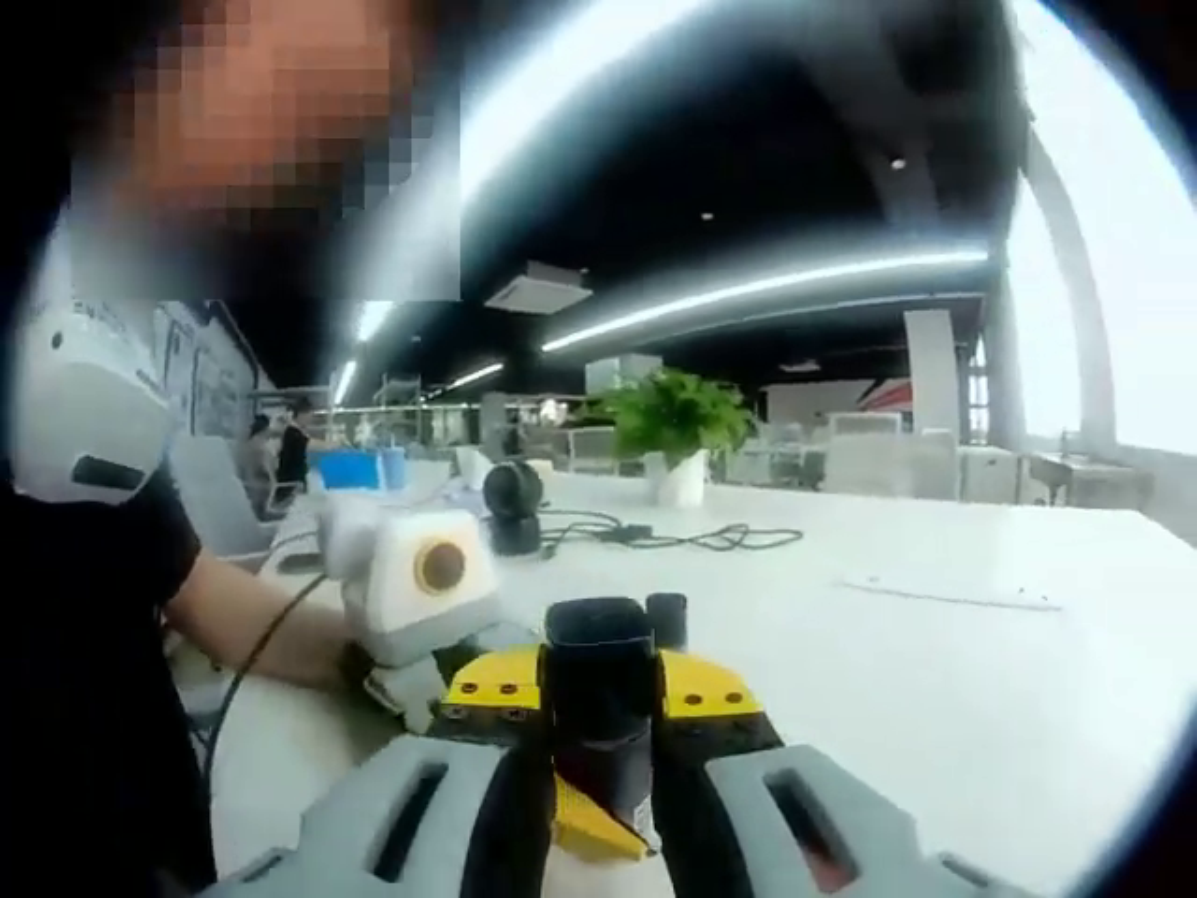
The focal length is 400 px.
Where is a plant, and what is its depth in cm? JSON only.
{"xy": [674, 421], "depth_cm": 82.4}
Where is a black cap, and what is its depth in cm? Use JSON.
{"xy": [599, 655], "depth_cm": 9.0}
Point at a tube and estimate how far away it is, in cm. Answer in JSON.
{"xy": [664, 618], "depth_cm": 20.7}
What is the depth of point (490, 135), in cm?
167.6
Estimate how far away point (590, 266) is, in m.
3.577
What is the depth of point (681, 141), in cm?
183.6
